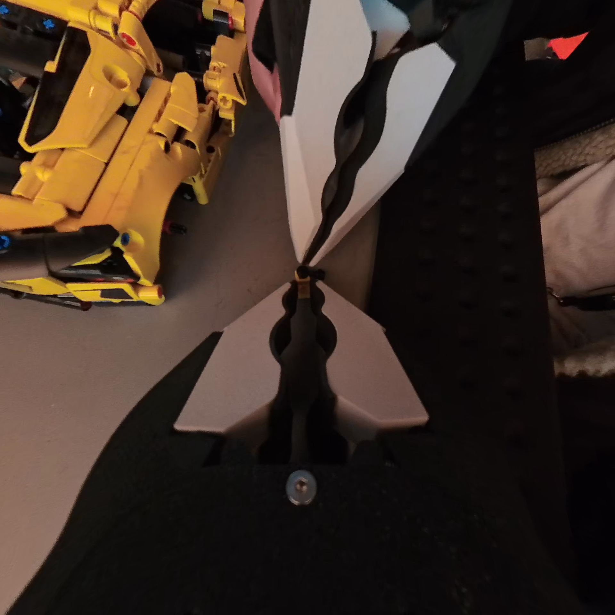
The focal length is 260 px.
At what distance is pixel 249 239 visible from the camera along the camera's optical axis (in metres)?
0.159

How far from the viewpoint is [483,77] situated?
199 millimetres

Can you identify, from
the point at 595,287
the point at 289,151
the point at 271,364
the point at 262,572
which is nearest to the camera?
the point at 262,572

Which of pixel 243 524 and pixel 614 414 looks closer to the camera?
pixel 243 524

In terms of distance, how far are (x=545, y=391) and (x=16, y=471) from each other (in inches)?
9.85

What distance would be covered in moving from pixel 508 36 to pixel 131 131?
0.942 ft

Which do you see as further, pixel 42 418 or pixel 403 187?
pixel 403 187

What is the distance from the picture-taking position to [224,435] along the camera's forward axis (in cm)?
6.3

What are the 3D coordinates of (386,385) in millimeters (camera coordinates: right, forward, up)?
(23, 75, -23)

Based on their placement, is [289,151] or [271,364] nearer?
[271,364]

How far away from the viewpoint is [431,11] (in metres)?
0.095

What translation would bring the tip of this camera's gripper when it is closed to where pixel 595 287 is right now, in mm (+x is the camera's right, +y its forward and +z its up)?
(202, 28, 0)

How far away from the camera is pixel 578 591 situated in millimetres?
125

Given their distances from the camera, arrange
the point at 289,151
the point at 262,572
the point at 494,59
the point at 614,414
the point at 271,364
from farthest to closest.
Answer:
the point at 494,59, the point at 614,414, the point at 289,151, the point at 271,364, the point at 262,572

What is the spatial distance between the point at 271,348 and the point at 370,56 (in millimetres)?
114

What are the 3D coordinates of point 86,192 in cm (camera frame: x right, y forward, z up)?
(-8.6, 10.0, 4.5)

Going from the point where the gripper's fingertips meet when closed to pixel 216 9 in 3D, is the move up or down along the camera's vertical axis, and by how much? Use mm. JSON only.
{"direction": "up", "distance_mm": 155}

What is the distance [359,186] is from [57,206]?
11.9 cm

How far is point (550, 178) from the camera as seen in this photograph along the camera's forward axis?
24.3 cm

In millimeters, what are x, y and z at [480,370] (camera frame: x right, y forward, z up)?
(89, 133, -32)

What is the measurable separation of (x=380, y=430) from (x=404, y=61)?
0.435ft

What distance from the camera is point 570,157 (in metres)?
0.216

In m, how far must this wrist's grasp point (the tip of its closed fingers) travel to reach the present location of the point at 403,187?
0.089

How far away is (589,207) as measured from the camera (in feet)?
0.650

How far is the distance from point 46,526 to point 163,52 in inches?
9.70

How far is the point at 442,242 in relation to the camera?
0.507 ft

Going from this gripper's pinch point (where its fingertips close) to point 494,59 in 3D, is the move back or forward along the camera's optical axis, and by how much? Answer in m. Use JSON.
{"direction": "forward", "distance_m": 0.055}
